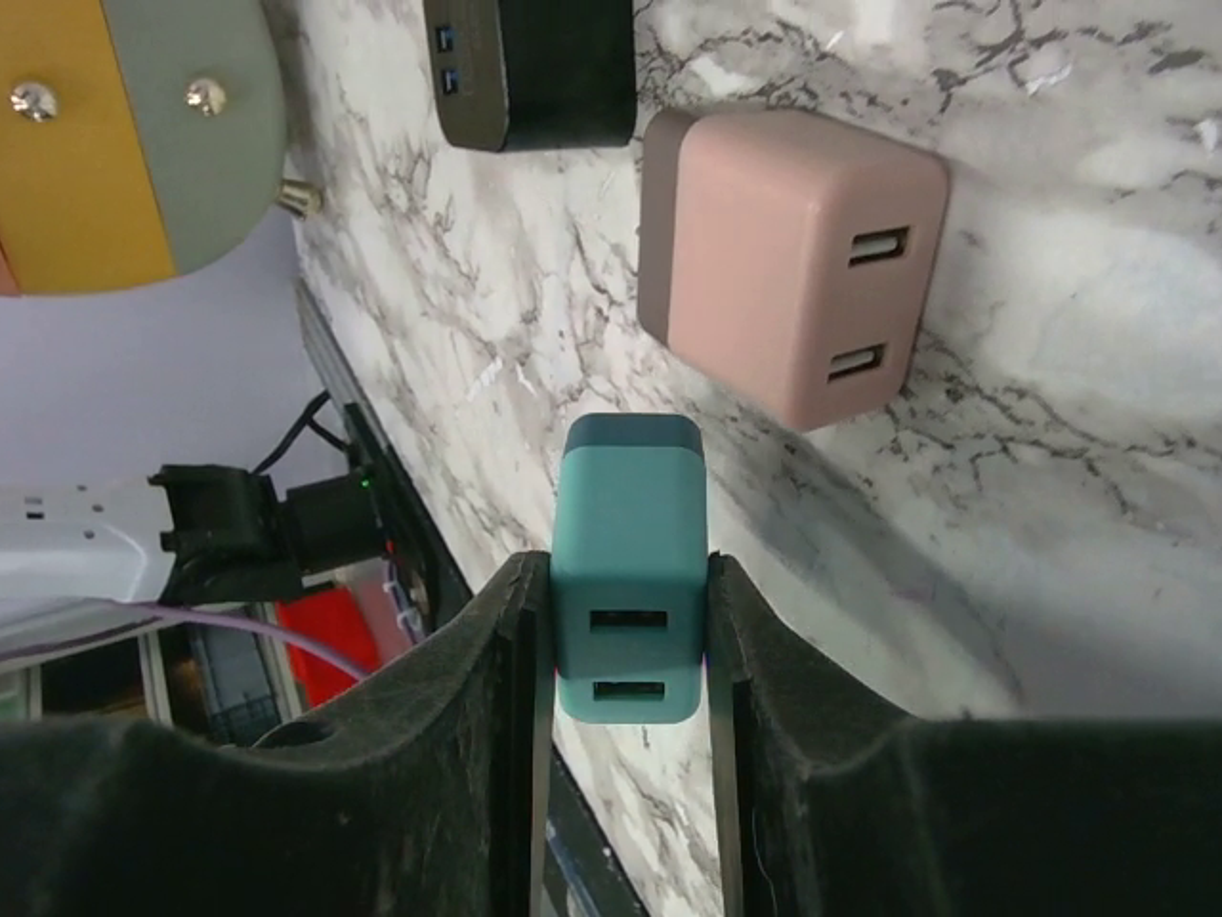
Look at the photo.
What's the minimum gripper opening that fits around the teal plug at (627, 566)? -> 2.5 cm, roughly.
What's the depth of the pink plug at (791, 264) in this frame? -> Its depth is about 11.5 cm.
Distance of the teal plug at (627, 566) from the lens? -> Depth: 13.1 cm.
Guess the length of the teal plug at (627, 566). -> It's about 5.5 cm long.
